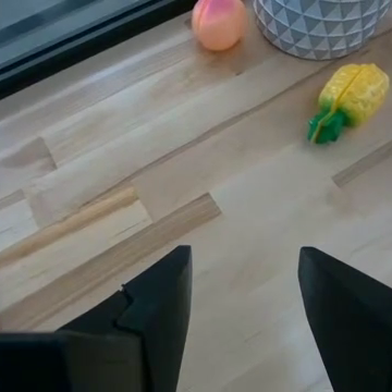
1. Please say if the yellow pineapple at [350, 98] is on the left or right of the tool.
right
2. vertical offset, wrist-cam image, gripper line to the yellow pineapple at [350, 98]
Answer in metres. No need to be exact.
0.03 m up
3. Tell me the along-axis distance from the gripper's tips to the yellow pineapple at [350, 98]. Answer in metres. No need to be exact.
0.20 m
